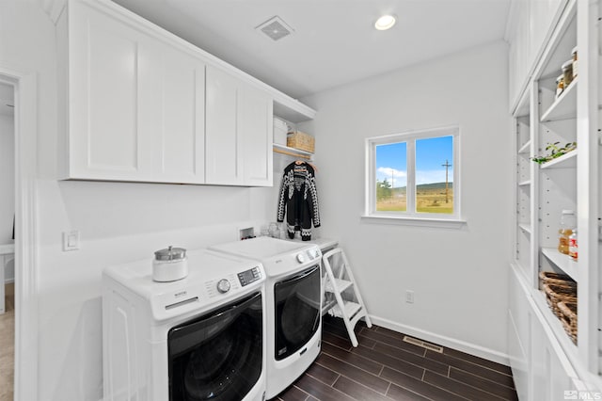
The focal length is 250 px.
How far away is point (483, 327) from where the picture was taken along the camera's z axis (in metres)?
2.14

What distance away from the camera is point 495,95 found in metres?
2.10

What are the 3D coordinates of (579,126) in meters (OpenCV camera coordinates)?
(0.87, -0.23, 0.79)

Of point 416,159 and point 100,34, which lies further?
point 416,159

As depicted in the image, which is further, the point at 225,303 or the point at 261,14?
the point at 261,14

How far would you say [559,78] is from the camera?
1.20 metres

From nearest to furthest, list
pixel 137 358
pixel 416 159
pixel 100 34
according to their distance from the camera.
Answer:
1. pixel 137 358
2. pixel 100 34
3. pixel 416 159

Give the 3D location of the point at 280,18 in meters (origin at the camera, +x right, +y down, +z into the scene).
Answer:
(-0.14, -1.28, 1.78)

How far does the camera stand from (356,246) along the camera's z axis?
9.20 feet

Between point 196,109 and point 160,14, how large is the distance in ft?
2.13

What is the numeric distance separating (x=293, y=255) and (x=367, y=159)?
1.48 meters

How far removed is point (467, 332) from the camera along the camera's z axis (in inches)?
87.0

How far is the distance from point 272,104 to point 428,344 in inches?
107

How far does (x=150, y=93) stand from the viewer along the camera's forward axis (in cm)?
158

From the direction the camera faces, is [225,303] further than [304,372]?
No

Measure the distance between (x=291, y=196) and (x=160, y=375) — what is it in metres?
2.10

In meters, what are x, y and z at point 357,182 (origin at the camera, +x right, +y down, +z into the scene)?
(0.63, -0.20, 2.82)

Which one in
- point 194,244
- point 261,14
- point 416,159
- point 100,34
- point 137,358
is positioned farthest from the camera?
point 416,159

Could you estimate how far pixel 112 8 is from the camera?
55.3 inches

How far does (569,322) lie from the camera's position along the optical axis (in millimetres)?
950

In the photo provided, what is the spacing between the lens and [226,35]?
1.97m

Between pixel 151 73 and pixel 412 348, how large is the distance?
9.67 ft

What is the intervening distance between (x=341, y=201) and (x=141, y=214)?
1.95 meters
